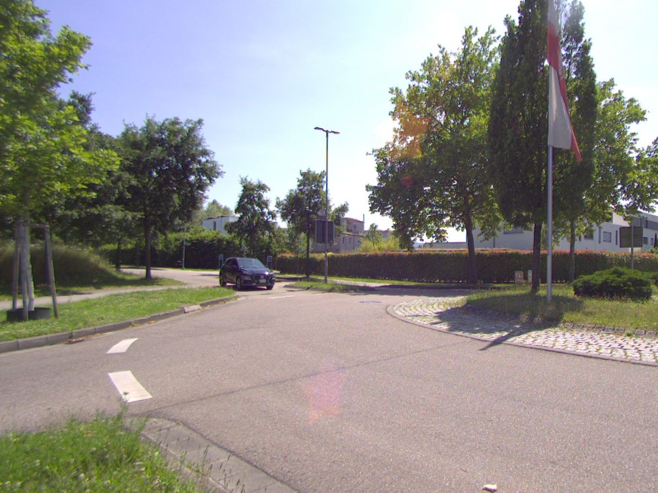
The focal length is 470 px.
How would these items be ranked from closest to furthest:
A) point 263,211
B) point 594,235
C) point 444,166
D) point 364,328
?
1. point 364,328
2. point 444,166
3. point 263,211
4. point 594,235

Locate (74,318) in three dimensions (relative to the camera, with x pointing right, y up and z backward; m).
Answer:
(-5.20, -1.42, -10.41)

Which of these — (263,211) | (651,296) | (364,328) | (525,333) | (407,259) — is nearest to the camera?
(525,333)

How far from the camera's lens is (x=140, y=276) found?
28.4 meters

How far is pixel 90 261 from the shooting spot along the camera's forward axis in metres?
27.9

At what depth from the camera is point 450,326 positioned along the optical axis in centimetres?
872

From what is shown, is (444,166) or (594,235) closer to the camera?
(444,166)

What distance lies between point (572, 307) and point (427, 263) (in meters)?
28.3

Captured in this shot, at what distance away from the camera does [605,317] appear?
8.59 m

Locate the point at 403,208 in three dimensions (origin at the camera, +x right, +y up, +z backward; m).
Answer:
(4.97, 2.39, -30.97)

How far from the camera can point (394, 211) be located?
96.2 feet

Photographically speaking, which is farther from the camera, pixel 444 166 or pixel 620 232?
pixel 620 232

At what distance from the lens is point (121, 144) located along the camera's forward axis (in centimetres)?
2852

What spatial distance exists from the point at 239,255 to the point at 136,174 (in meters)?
33.8

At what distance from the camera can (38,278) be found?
2344 cm

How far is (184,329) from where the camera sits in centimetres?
966

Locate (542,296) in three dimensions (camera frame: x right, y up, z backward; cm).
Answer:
(547, -122, -1157)

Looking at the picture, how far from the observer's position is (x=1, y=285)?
846 inches

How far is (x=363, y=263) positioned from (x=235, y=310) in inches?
1251

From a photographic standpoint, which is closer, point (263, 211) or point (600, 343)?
point (600, 343)

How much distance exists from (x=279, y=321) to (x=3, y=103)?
22.3ft

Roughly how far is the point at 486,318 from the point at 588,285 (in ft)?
13.9

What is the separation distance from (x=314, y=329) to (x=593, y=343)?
15.8 feet
